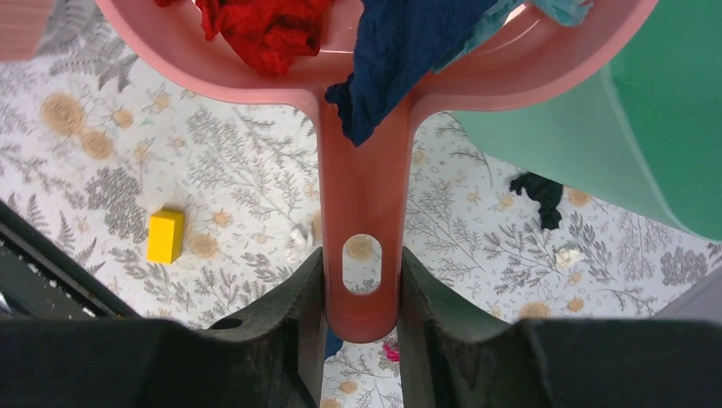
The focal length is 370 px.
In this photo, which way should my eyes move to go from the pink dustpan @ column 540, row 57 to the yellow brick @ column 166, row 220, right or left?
left
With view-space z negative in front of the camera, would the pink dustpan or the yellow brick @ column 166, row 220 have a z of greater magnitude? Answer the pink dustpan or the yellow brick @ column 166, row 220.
the yellow brick
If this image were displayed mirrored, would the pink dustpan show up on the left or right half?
left
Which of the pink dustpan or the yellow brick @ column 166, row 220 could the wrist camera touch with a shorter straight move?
the pink dustpan
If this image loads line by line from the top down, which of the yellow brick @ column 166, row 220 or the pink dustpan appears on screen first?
the pink dustpan
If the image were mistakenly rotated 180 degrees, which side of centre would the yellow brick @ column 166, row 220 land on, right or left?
right
